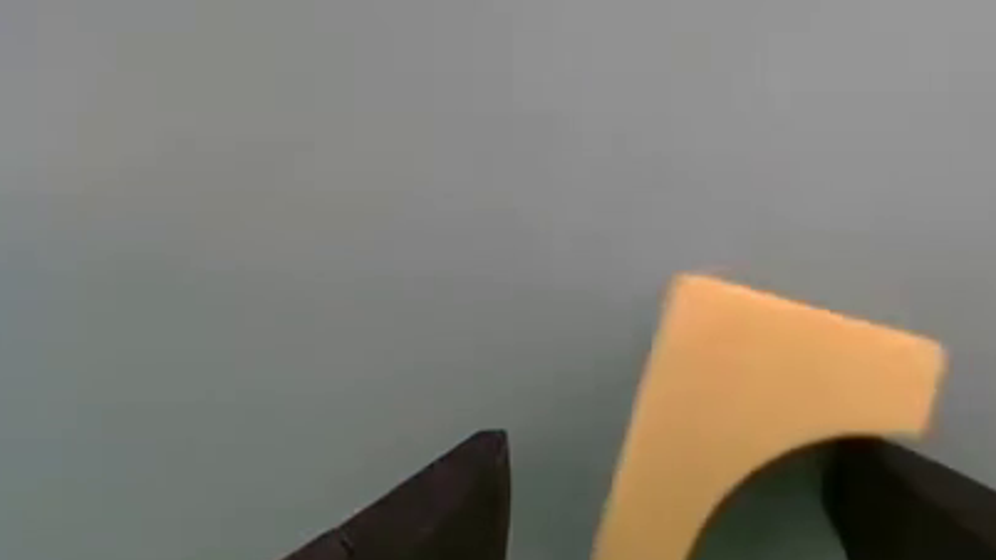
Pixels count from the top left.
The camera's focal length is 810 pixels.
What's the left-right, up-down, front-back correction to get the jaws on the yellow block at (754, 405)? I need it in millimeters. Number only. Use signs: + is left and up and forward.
[-5, 20, -23]
